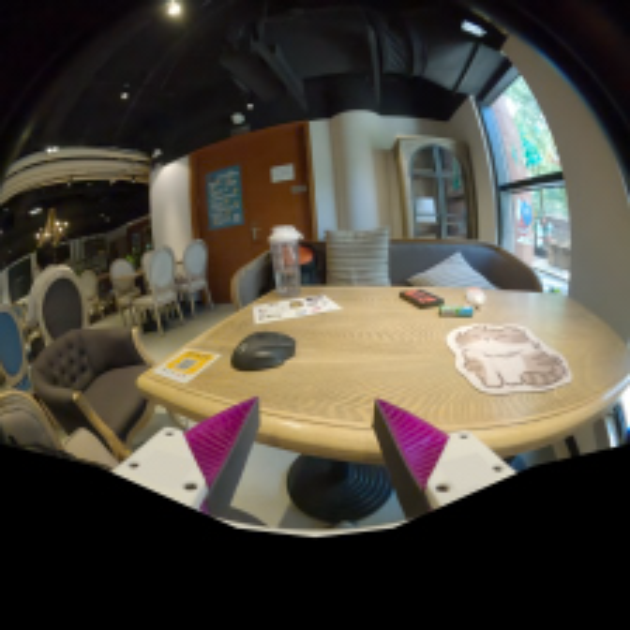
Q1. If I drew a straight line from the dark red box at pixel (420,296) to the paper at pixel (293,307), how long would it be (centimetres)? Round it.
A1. Best guess: 34 centimetres.

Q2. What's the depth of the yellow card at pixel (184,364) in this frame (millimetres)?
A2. Roughly 403 millimetres from the viewpoint.

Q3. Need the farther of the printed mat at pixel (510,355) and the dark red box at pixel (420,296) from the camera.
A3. The dark red box, it's more distant.

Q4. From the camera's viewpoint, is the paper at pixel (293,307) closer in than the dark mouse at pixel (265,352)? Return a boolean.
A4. False

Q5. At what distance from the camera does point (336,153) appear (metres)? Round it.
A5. About 2.54 metres from the camera.

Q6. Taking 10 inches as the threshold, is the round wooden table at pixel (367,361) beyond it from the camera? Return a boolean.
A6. True

